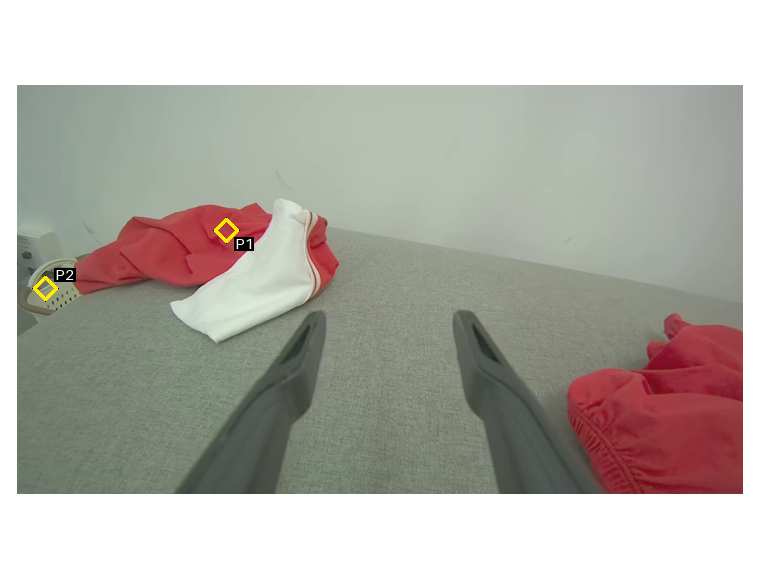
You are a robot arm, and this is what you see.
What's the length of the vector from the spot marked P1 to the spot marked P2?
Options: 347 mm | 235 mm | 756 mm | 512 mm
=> 512 mm
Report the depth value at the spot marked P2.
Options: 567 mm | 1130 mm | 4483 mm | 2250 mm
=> 567 mm
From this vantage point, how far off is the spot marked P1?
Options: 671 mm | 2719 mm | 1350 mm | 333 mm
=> 333 mm
